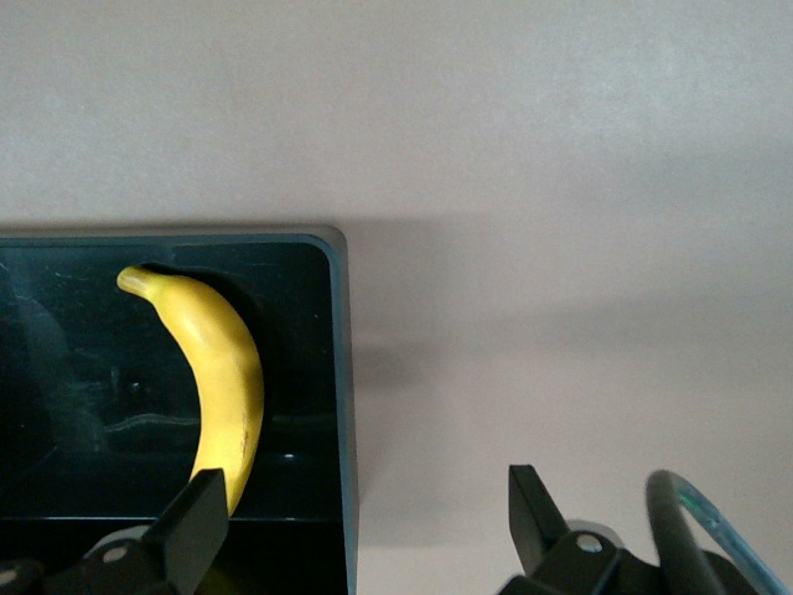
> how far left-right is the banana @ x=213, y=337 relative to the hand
9.3 cm to the left
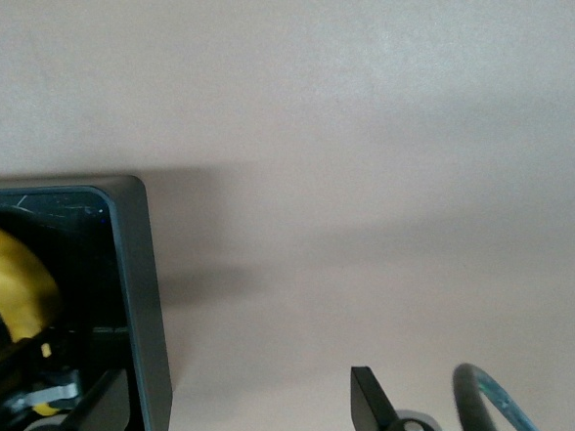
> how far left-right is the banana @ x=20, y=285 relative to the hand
15.5 cm to the left
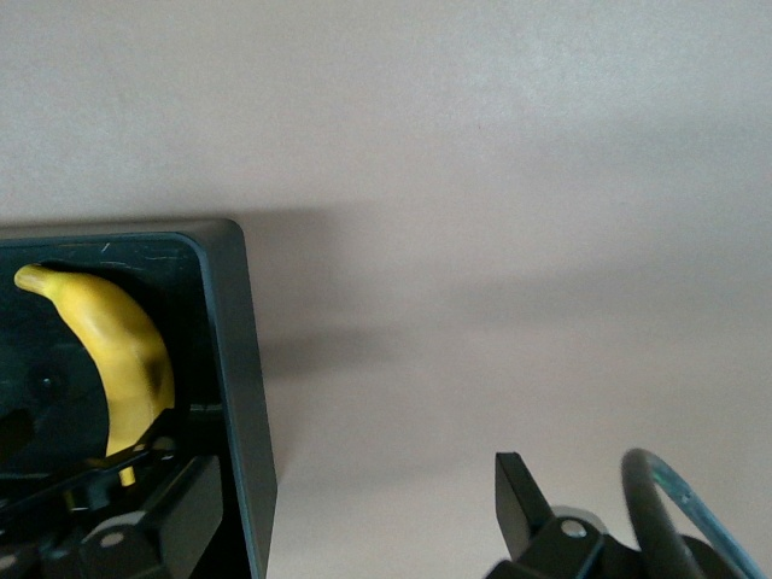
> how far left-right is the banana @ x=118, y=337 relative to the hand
14.6 cm to the left
